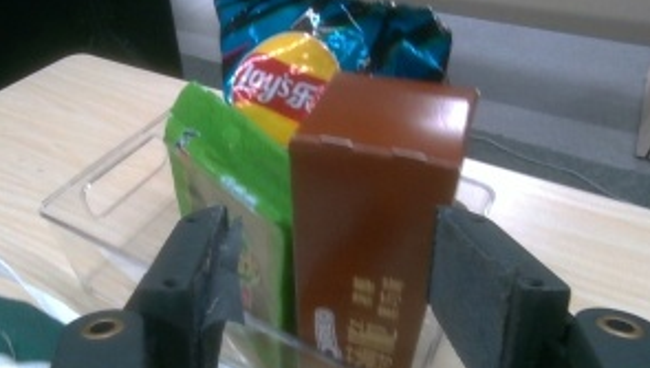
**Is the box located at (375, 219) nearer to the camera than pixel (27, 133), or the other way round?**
The box located at (375, 219).

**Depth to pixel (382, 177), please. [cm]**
15.0 cm.

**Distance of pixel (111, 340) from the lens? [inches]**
2.3 in.

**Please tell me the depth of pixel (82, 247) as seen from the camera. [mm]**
303 mm.

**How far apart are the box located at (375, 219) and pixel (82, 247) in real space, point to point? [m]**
0.229 m.

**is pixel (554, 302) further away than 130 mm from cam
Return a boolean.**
False

